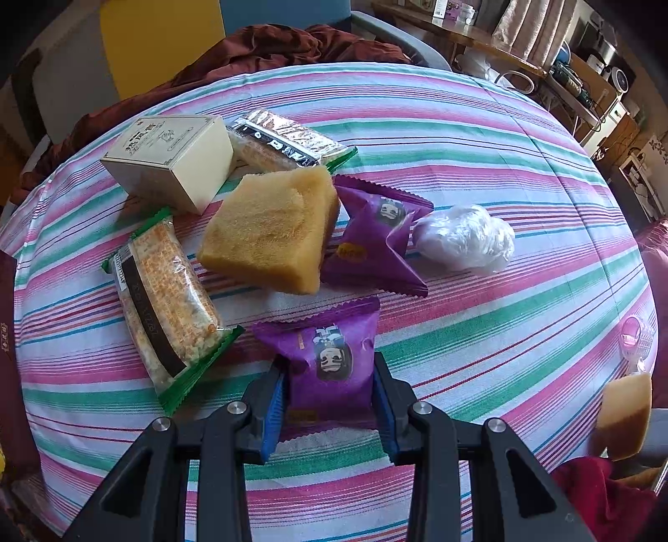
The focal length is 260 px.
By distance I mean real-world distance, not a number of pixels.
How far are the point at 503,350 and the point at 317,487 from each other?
14.7 centimetres

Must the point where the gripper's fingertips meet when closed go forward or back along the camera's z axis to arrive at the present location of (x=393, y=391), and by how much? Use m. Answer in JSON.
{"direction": "back", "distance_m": 0.043}

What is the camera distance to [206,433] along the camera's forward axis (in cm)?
6.2

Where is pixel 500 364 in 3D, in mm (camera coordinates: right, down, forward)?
(115, 49, 138)

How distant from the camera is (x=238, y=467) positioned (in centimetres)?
5.5

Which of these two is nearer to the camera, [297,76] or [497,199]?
[497,199]

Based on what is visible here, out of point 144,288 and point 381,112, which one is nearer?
point 144,288

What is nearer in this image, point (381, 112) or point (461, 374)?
point (461, 374)

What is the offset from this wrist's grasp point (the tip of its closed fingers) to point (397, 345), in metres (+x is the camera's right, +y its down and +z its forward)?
(0.039, -0.004, 0.014)

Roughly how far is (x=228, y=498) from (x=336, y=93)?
332 millimetres

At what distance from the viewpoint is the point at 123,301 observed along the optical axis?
128mm

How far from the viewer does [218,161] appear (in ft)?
0.523

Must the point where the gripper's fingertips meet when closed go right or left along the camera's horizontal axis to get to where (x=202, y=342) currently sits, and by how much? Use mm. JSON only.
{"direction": "left", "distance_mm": 69}

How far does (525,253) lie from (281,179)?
195 mm

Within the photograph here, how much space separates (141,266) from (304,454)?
5.95 inches

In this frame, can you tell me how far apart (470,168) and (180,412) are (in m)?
0.302

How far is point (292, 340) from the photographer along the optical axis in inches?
4.07

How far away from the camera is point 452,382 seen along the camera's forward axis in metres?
0.135

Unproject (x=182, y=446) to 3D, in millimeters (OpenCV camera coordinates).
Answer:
(-47, 50, 61)

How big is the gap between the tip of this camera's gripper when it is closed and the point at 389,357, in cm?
3.6

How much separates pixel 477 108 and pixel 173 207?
1.242 feet

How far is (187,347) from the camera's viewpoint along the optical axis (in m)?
0.121

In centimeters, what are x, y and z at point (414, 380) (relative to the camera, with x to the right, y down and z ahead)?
(5.0, 5.3, 13.6)

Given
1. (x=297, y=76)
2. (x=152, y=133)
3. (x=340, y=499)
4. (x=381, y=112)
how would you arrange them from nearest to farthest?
1. (x=340, y=499)
2. (x=152, y=133)
3. (x=381, y=112)
4. (x=297, y=76)

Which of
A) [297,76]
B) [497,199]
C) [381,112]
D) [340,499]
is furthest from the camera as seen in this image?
[297,76]

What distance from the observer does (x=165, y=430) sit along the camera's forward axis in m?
0.061

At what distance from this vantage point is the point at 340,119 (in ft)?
0.686
